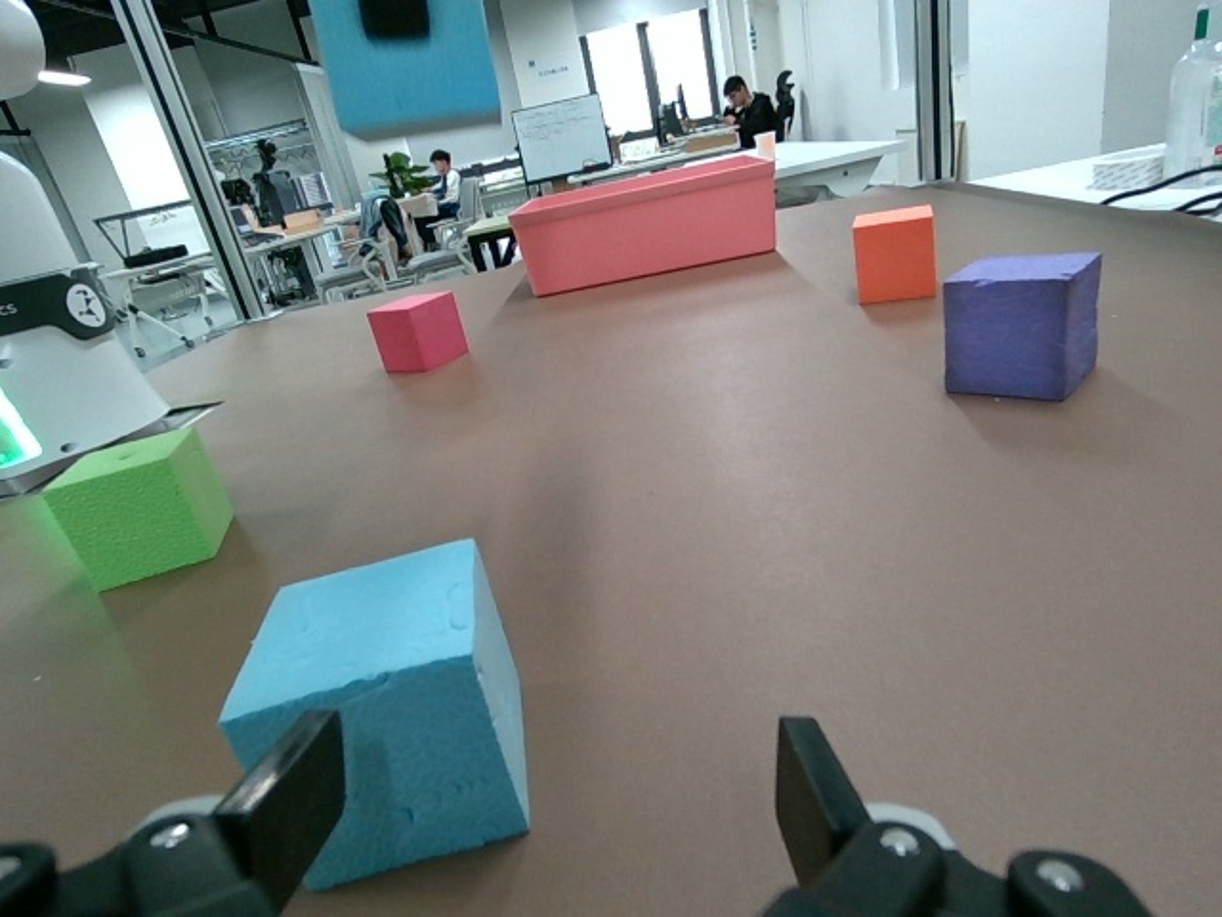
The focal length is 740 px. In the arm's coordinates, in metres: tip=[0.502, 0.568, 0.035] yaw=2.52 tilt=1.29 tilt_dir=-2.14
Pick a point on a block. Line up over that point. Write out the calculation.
Block: pixel (396, 644)
Going straight down, the gripper lands at: (608, 865)
Error right in the picture: about -0.040 m
Error up in the picture: about 0.022 m
Picture right, in the arm's axes = (cos(yaw), sin(yaw)) = (cos(2.52), sin(2.52)) = (-0.813, 0.582)
Picture up, in the arm's axes = (-sin(yaw), cos(yaw)) = (-0.582, -0.813)
Move = error right * picture right + error up * picture up = -0.040 * (-0.813, 0.582) + 0.022 * (-0.582, -0.813) = (0.020, -0.041) m
New position = tip + move = (0.502, 0.568) + (0.020, -0.041) = (0.522, 0.527) m
Distance to move = sqrt(0.020^2 + (-0.041)^2) = 0.046 m
Already lined up (within 0.02 m)? 0.046 >= 0.02, so no
